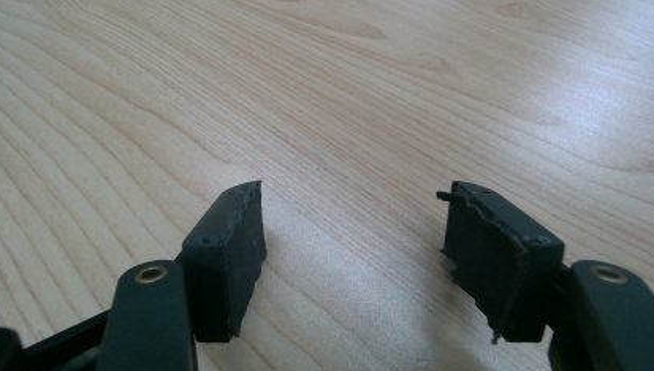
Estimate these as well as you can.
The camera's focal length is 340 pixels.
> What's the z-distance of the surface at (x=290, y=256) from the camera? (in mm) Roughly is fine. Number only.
106
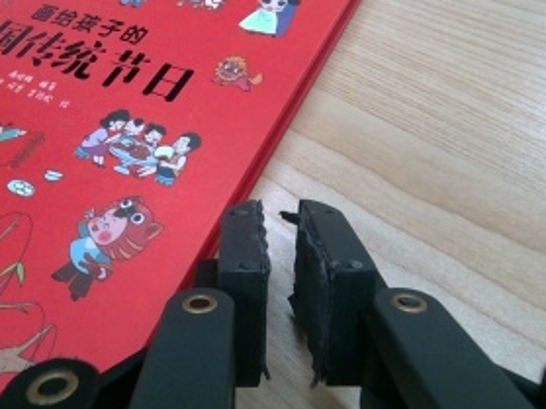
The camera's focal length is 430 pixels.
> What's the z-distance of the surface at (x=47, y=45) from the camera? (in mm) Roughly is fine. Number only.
152
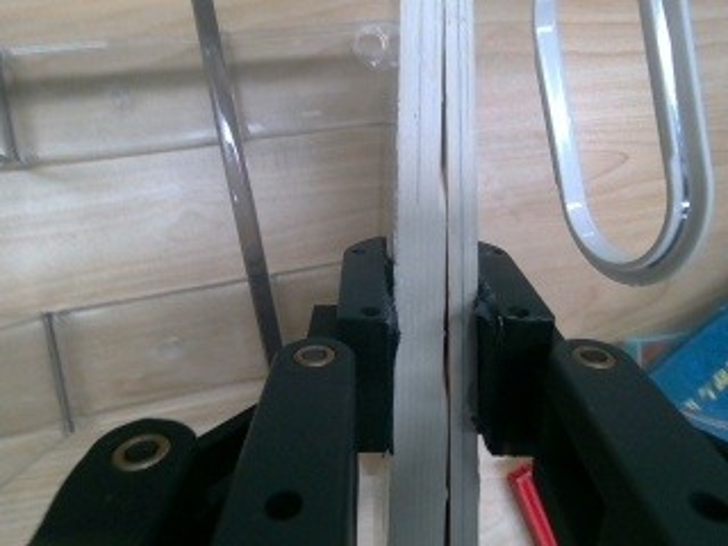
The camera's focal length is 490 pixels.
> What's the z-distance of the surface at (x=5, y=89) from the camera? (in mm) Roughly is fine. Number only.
183
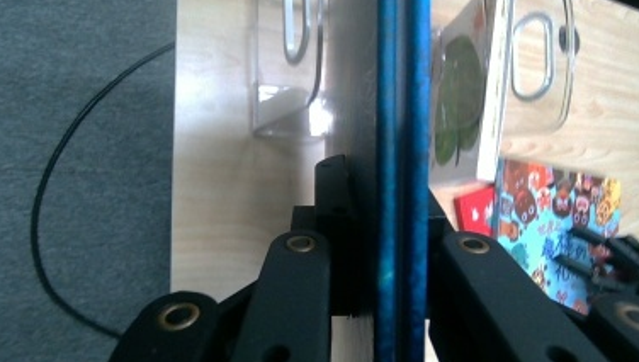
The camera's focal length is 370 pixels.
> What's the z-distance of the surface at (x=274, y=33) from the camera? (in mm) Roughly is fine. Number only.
354
